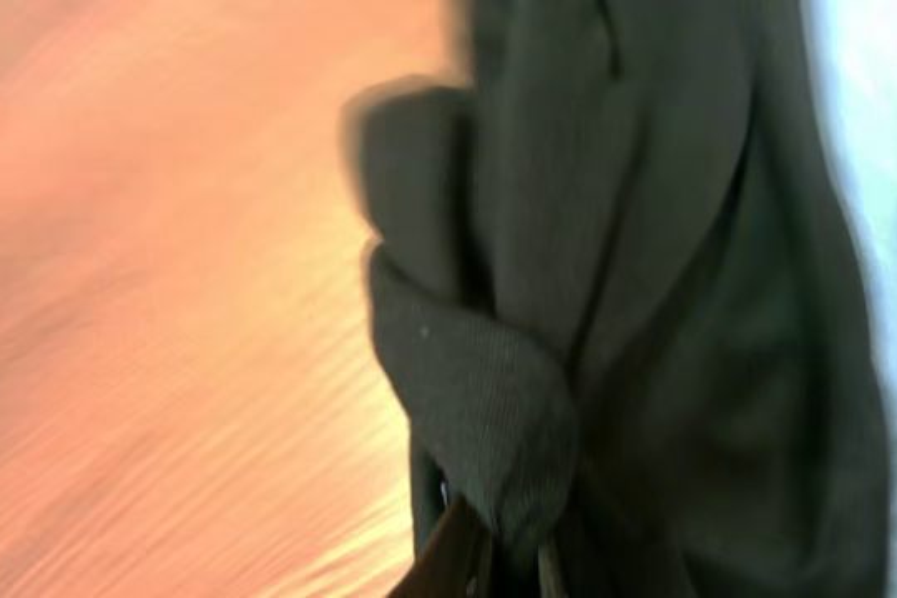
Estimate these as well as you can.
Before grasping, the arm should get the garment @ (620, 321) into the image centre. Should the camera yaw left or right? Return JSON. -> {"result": "right"}
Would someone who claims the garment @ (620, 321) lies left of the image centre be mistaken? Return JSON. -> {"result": "yes"}
